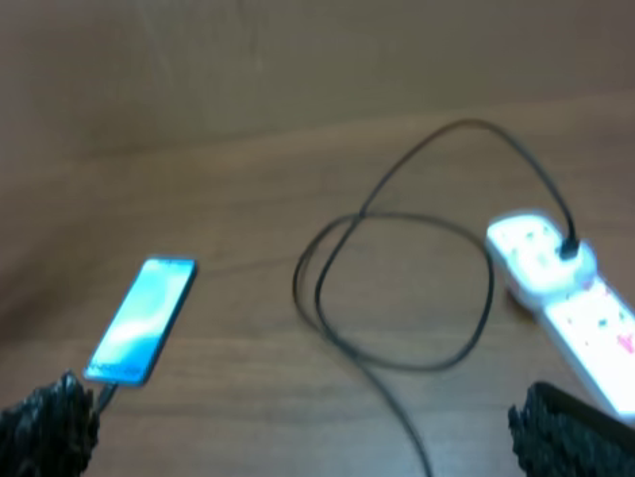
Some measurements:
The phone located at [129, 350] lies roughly 428 mm from the fingertips.
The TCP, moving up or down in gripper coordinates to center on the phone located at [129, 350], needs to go 229 mm down.
